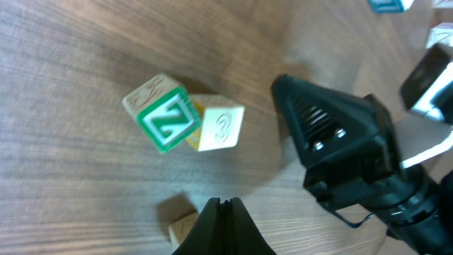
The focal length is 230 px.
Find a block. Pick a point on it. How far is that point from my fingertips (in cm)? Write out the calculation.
Where the fingertips would meet: at (225, 209), depth ≈ 9.5 cm
Block: at (158, 105), depth ≈ 11.9 cm
Ahead = object depth - fingertip depth = 11.9 - 9.5 = 2.4 cm
Right of the fingertips ≈ -3.5 cm
Down from the fingertips ≈ -4.6 cm
Total distance = √(ahead² + right² + down²) = √(2.4² + (-3.5)² + (-4.6)²) = 6.3 cm
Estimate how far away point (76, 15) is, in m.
0.110
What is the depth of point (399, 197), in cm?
17.7
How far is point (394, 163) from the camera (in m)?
0.158
